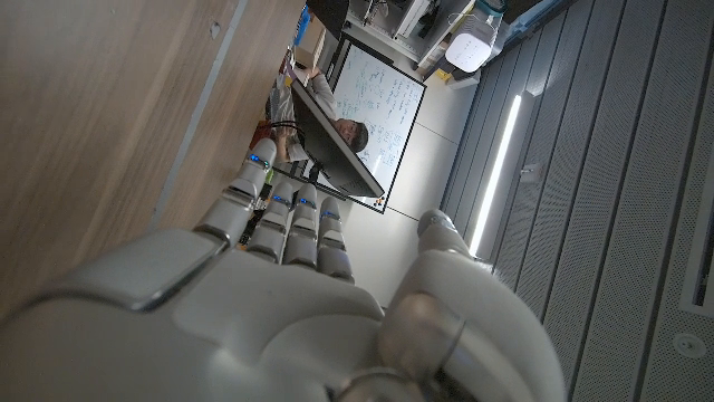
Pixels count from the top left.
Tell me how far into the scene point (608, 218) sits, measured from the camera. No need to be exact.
4 feet

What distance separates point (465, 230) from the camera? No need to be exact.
7 feet

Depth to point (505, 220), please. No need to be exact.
6 feet

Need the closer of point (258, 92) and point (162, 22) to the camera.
point (162, 22)

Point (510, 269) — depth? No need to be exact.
5 feet

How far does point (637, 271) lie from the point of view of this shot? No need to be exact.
4 feet

